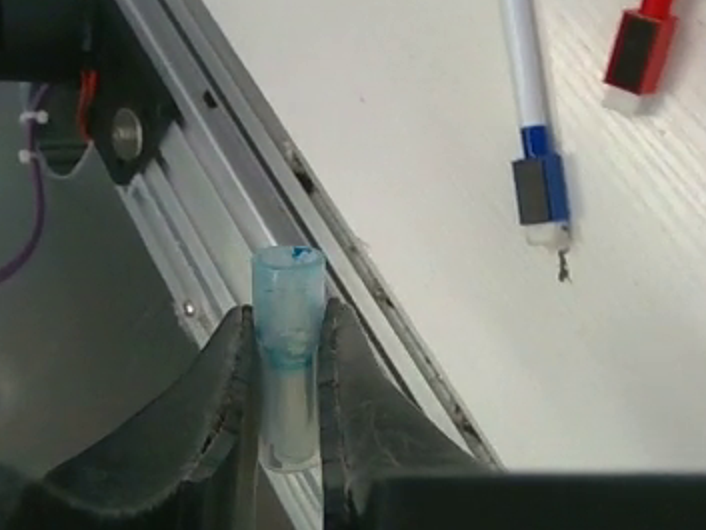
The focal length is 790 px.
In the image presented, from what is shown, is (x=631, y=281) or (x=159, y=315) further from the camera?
(x=159, y=315)

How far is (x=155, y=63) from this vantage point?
0.411 meters

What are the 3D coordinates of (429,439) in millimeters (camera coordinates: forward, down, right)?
(85, 18, 8)

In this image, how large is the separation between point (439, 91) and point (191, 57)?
0.157m

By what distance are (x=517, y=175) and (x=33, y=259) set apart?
0.401m

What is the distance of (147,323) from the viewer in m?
0.461

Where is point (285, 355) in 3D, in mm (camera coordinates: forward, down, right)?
(132, 15, -11)

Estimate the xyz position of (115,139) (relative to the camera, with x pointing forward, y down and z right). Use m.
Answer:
(0.441, -0.072, -0.135)

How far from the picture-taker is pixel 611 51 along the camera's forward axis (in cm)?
24.9

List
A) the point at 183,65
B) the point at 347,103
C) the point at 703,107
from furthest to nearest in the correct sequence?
the point at 183,65
the point at 347,103
the point at 703,107

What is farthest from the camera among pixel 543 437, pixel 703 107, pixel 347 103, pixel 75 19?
pixel 75 19

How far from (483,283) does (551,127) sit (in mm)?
63

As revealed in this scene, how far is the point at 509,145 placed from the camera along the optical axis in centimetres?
28.0

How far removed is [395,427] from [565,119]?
20.0 cm

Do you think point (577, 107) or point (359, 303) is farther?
point (359, 303)

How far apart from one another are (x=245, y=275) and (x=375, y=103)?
4.59 inches

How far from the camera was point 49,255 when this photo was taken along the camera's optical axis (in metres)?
0.535

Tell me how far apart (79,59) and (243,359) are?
37.7 cm

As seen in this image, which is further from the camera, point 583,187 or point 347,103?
point 347,103

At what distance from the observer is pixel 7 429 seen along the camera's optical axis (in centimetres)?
62.8

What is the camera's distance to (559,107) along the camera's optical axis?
10.43 inches

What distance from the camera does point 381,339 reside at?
0.337m

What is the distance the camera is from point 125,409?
490 millimetres
